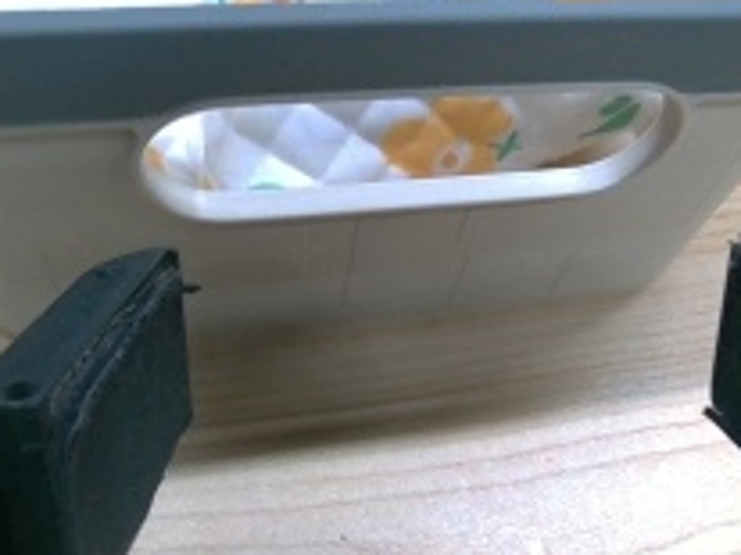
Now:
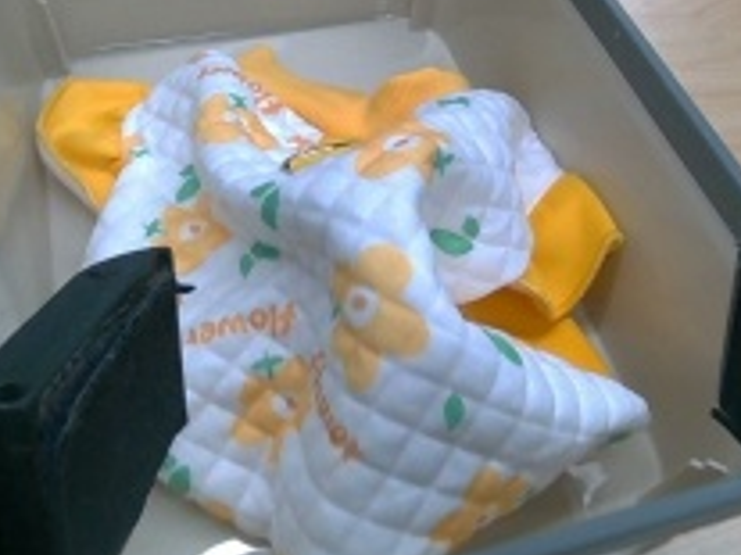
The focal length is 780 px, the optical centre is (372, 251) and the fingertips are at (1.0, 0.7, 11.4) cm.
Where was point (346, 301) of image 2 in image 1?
out of view
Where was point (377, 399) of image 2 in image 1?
out of view
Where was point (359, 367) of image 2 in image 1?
out of view
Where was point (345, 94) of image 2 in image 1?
out of view
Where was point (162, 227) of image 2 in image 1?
out of view
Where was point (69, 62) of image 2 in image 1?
out of view
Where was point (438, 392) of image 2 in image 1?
out of view
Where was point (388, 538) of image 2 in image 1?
[333, 130]
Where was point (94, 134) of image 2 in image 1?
out of view
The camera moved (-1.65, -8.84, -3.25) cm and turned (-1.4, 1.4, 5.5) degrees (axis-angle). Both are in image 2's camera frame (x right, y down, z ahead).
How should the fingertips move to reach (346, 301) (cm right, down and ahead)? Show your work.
Match in image 1: out of view, so can't triangulate
Estimated depth ≈ 17.3 cm
Right of the camera = (x - centre x) × depth / focal length = (346 - 372) × 17.3 / 780 = -0.6 cm
Down from the camera = (y - centre y) × depth / focal length = (301 - 251) × 17.3 / 780 = 1.1 cm
Offset = (right, down, depth) - fingertips = (-0.6, 1.1, 17.3) - (1.0, 0.7, 11.4) = (-1.6, 0.4, 5.9) cm
If I closed now, would that point be between the fingertips? no
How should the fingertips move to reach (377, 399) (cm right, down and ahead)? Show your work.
Match in image 1: out of view, so can't triangulate
Estimated depth ≈ 16.8 cm
Right of the camera = (x - centre x) × depth / focal length = (377 - 372) × 16.8 / 780 = 0.1 cm
Down from the camera = (y - centre y) × depth / focal length = (399 - 251) × 16.8 / 780 = 3.2 cm
Offset = (right, down, depth) - fingertips = (0.1, 3.2, 16.8) - (1.0, 0.7, 11.4) = (-0.9, 2.5, 5.4) cm
If I closed now, would that point be between the fingertips? no
